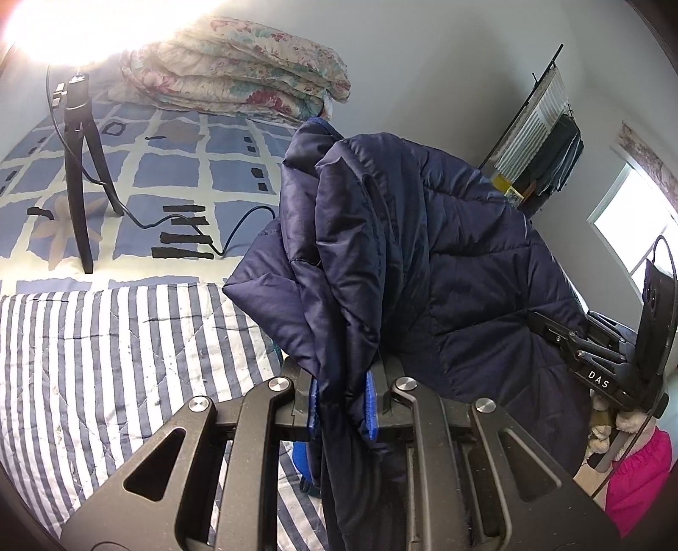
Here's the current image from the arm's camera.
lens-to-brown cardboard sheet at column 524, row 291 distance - Not in view.
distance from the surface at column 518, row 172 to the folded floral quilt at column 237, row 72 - 81 inches.
